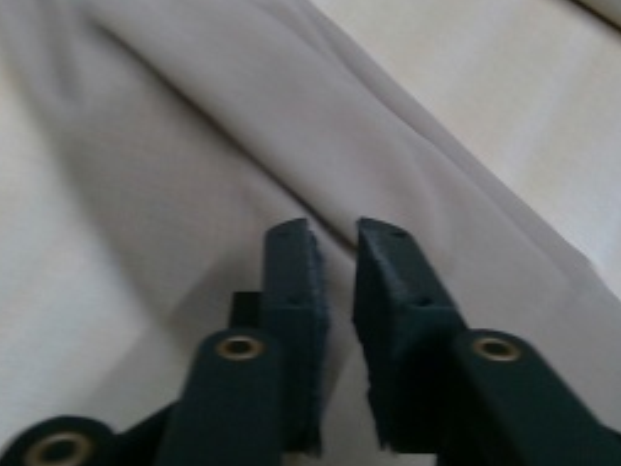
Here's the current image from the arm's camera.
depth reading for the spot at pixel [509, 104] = 16.1 centimetres.
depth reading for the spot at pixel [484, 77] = 16.3 centimetres.
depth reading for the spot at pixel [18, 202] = 12.5 centimetres.
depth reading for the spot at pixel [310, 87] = 14.3 centimetres.
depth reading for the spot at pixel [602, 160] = 15.8 centimetres.
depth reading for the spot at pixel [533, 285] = 12.5 centimetres.
